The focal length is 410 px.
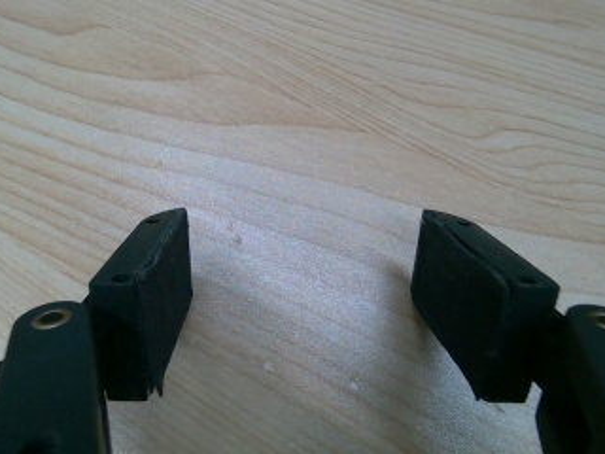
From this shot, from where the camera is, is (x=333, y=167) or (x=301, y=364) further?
(x=333, y=167)

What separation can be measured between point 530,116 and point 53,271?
0.510 ft

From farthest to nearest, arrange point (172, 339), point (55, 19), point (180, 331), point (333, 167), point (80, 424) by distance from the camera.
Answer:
point (55, 19) → point (333, 167) → point (180, 331) → point (172, 339) → point (80, 424)

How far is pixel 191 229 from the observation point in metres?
0.11

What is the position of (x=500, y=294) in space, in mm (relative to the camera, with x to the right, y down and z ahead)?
(32, 11, 70)

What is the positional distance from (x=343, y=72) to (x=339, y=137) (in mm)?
30

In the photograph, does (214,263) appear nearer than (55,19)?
Yes

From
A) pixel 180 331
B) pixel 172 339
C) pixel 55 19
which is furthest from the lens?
pixel 55 19

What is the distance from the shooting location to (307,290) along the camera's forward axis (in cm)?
10.7

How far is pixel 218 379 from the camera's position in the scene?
0.310 ft

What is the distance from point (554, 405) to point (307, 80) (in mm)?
118

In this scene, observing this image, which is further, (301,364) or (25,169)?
(25,169)

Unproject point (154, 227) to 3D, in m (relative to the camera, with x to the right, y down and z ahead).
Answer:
(-0.030, 0.000, 0.080)

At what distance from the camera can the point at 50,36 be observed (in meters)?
0.15

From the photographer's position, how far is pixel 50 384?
4.9cm

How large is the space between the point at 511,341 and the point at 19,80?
0.544 ft

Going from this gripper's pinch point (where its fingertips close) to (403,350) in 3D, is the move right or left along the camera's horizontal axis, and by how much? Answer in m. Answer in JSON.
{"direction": "right", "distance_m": 0.025}

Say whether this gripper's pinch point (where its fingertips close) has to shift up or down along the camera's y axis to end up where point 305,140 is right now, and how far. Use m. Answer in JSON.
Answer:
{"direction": "up", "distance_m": 0.034}

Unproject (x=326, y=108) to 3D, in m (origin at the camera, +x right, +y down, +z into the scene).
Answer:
(0.008, -0.040, 0.139)

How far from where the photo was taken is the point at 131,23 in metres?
0.15

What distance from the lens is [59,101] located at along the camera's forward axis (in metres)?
0.13

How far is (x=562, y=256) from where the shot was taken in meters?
0.12

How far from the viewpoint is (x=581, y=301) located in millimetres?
111

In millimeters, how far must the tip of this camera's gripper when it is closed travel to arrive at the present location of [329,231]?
10

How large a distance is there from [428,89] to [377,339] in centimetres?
9.1

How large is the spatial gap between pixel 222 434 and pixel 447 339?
0.05 m

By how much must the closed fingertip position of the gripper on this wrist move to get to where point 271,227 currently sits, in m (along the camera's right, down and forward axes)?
(-0.009, -0.006, 0.003)
